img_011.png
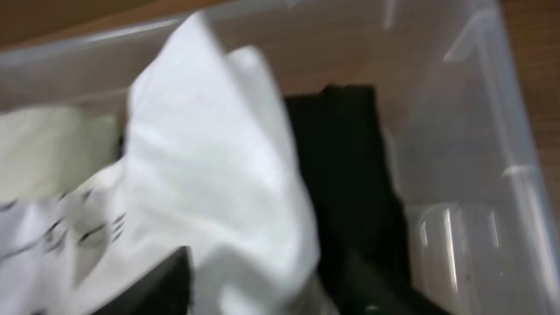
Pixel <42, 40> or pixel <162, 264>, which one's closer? Pixel <162, 264>.
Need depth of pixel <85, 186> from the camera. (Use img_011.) About 157mm.
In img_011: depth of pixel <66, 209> About 149mm.
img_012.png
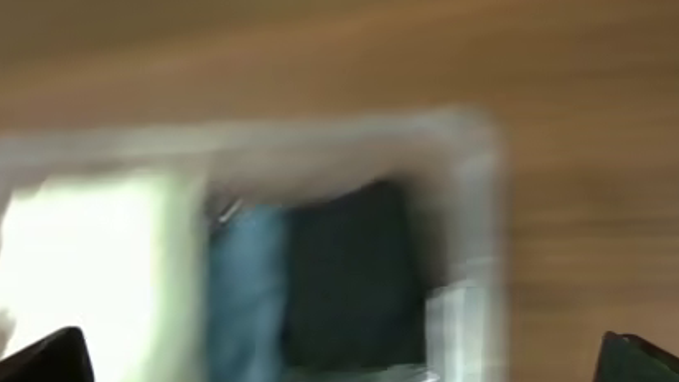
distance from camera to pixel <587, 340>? About 373mm.
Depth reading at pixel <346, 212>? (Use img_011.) About 131mm.
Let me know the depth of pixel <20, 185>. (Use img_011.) About 154mm.
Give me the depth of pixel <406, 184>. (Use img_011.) About 219mm.
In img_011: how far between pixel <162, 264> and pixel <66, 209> About 109mm.
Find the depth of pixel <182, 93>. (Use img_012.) About 552mm.
